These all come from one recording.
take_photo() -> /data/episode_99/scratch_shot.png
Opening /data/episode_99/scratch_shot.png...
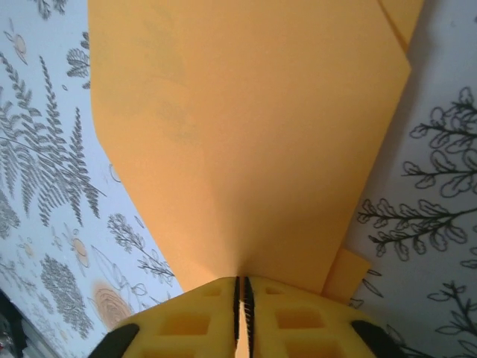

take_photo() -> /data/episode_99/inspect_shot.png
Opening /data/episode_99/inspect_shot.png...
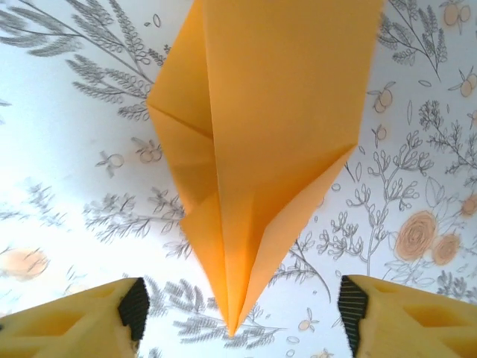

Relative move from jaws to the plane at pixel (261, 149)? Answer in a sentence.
Go 0.8 cm to the right, 3.1 cm up and 4.7 cm forward.

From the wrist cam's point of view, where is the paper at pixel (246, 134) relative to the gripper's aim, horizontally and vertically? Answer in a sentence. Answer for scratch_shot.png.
Shift it 0.0 cm to the right and 5.0 cm up.

